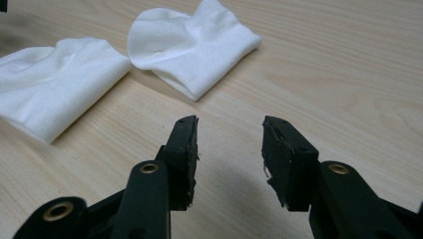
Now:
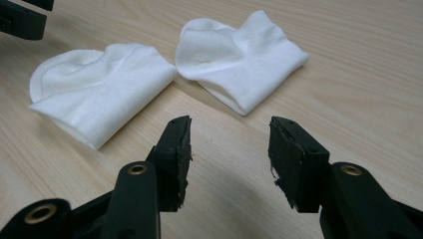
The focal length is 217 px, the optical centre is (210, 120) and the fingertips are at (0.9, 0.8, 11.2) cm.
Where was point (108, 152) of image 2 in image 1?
[61, 146]
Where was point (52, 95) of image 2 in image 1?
[0, 93]
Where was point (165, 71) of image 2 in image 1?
[117, 62]
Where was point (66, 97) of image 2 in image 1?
[13, 94]
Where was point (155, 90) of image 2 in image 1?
[108, 82]
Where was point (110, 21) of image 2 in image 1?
[68, 17]
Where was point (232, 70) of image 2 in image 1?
[184, 57]
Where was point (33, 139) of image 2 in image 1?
out of view
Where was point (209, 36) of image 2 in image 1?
[159, 25]
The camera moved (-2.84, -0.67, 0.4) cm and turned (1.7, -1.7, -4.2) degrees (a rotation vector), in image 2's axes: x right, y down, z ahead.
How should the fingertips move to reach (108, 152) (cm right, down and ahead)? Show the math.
Same point in image 1: (61, 146)
Lens distortion: small
Without the rotation = (61, 146) rotated by (-1.7, 1.7, 4.2) degrees = (68, 141)
Shift in x = 68 - 108 = -40 px
Pixels from centre = 68 - 210 = -142 px
Depth = (focal length * move right - pixels from centre * move ahead) / shift = (217 * (-2.84) - (-142) * 0.4) / (-40) = (-616.28 - (-56.8)) / (-40) = -559.48 / (-40) = 14.0 cm
Right of the camera = (x - centre x) * depth / focal length = (108 - 210) * 14.0 / 217 = -6.6 cm
Down from the camera = (y - centre y) * depth / focal length = (152 - 120) * 14.0 / 217 = 2.1 cm
Offset = (right, down, depth) - fingertips = (-6.6, 2.1, 14.0) - (0.9, 0.8, 11.2) = (-7.5, 1.3, 2.8) cm
Between the fingers? no
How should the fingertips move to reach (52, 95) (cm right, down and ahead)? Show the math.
Same point in image 1: (0, 93)
Lens distortion: small
Without the rotation = (0, 93) rotated by (-1.7, 1.7, 4.2) degrees = (15, 86)
Shift in x = 15 - 52 = -37 px
Pixels from centre = 15 - 210 = -195 px
Depth = (focal length * move right - pixels from centre * move ahead) / shift = (217 * (-2.84) - (-195) * 0.4) / (-37) = (-616.28 - (-78)) / (-37) = -538.28 / (-37) = 14.5 cm
Right of the camera = (x - centre x) * depth / focal length = (52 - 210) * 14.5 / 217 = -10.6 cm
Down from the camera = (y - centre y) * depth / focal length = (95 - 120) * 14.5 / 217 = -1.7 cm
Offset = (right, down, depth) - fingertips = (-10.6, -1.7, 14.5) - (0.9, 0.8, 11.2) = (-11.5, -2.5, 3.3) cm
Between the fingers? no
